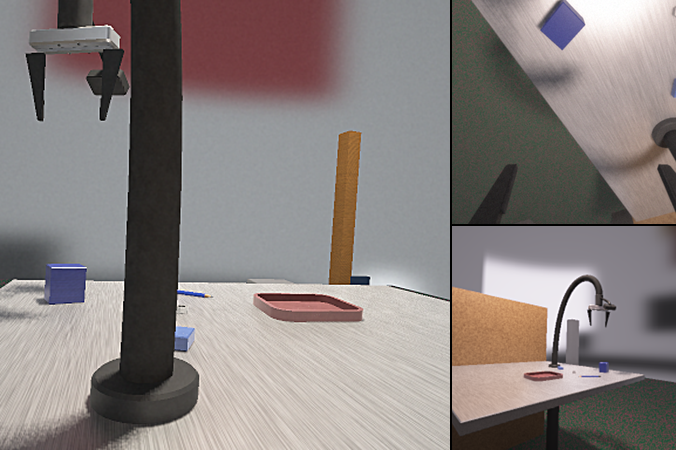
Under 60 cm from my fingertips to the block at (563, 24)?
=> yes
